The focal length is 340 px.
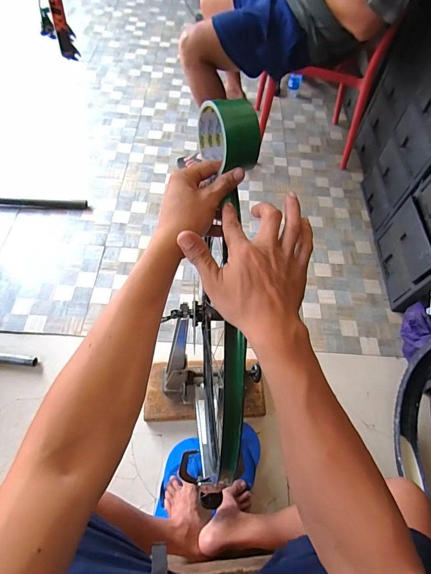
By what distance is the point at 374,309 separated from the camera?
1.335m

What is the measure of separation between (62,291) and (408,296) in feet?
4.187

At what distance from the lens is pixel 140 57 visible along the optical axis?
2.203m

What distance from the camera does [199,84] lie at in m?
1.424

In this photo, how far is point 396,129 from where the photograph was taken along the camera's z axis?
4.626ft

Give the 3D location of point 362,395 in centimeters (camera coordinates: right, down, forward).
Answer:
(50.0, 36.9, 114.9)

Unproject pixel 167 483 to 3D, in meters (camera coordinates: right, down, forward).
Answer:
(-0.135, 0.551, 0.948)

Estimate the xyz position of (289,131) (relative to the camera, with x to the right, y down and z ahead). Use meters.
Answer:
(0.414, -0.870, 1.893)

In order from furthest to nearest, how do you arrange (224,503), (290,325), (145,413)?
(145,413), (224,503), (290,325)

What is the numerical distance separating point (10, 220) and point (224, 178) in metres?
1.345

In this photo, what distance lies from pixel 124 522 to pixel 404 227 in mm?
1274

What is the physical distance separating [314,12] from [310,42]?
0.088m

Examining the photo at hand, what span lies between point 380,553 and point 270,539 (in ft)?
1.879

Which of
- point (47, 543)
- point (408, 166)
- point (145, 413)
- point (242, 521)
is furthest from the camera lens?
point (408, 166)

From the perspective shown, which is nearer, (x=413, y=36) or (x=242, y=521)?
(x=242, y=521)

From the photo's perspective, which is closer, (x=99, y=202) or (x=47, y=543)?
(x=47, y=543)

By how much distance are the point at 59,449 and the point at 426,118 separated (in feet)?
4.853

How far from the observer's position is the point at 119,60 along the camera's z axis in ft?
7.065

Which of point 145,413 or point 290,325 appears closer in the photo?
point 290,325

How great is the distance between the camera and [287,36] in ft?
4.133

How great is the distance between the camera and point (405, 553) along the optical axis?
10.75 inches

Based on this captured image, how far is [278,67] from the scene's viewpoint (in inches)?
52.73

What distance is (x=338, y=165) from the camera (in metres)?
1.748
